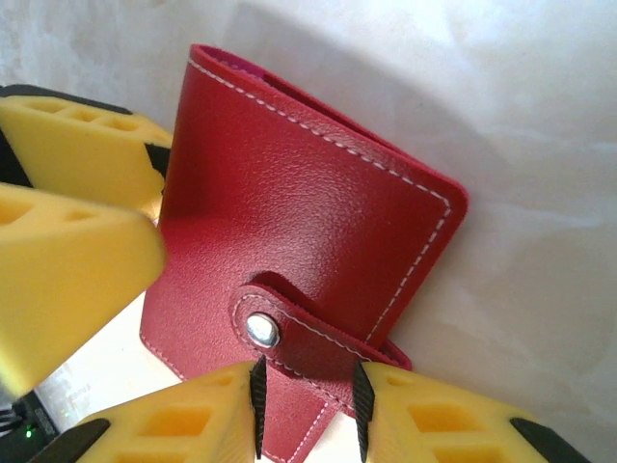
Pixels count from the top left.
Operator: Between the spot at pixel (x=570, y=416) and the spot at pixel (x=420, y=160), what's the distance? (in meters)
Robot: 0.057m
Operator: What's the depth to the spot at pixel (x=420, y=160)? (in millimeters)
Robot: 80mm
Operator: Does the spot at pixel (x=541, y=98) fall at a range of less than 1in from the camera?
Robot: No
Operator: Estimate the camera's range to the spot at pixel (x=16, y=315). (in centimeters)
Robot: 6.7cm
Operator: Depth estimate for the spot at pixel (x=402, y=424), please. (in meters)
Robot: 0.061m
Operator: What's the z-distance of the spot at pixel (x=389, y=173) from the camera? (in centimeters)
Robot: 7.2cm
